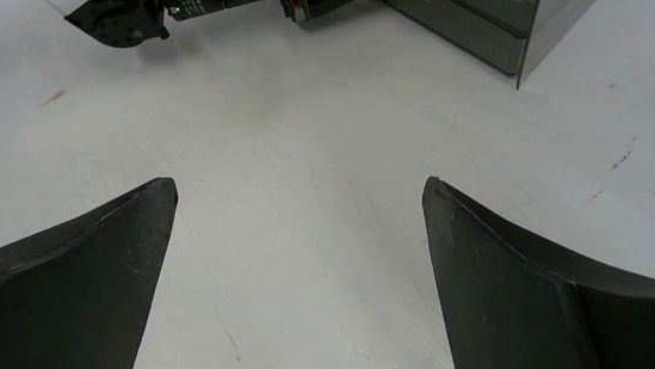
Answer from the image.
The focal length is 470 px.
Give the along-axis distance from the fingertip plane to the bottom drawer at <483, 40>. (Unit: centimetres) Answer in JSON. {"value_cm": 23.0}
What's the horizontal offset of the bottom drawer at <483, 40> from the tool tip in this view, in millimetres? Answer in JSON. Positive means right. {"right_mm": 143}
